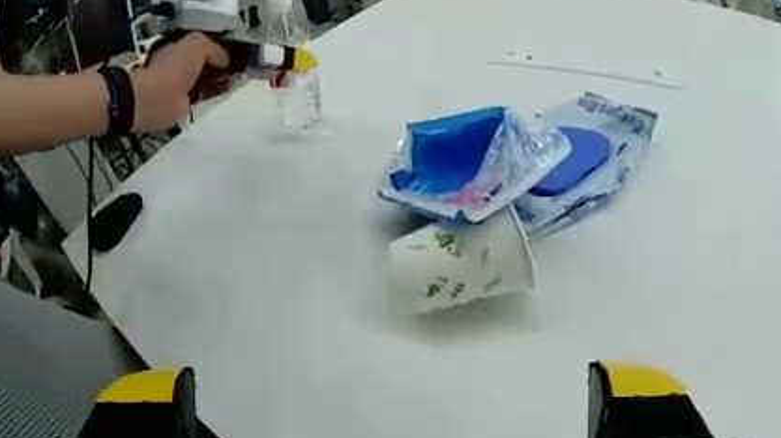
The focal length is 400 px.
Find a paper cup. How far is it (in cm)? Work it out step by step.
Position in the image: (446, 266)
Edge pixels: (390, 277), (529, 247)
Span in pixels = sqrt((529 - 390)^2 + (277 - 247)^2) = 142 px
Actual span ≈ 8.5 cm
Depth = focal length * actual span / span in pixels = 400 * 8.5 / 142 = 23.9 cm
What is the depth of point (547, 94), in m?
0.446
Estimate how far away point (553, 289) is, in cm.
25.3
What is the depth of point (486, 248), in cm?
22.4
